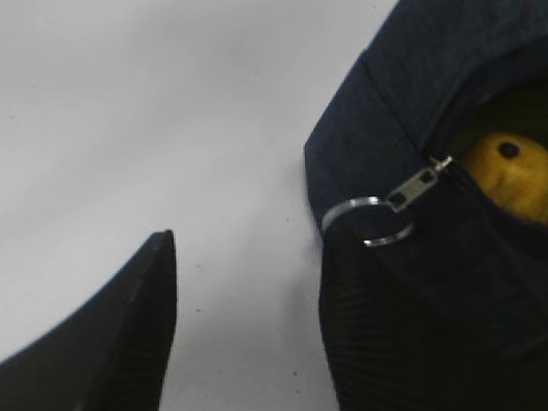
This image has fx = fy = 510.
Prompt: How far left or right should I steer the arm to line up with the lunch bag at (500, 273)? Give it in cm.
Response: 6.6 cm to the right, more or less.

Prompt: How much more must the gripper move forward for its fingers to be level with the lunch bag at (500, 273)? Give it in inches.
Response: Around 0.3 in to go.

